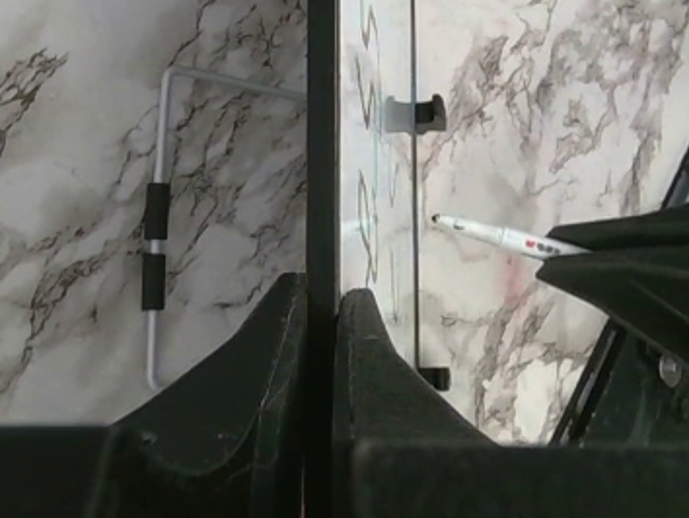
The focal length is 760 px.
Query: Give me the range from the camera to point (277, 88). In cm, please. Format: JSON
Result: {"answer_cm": 39.8}
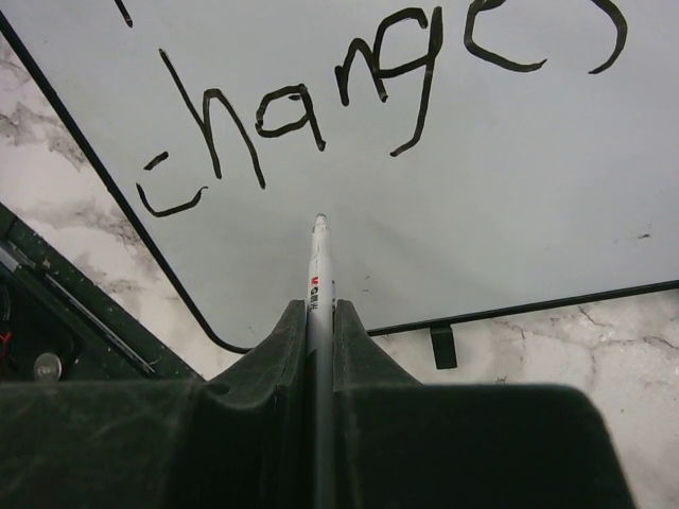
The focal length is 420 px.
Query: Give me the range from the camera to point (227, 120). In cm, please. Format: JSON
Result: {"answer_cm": 19.8}
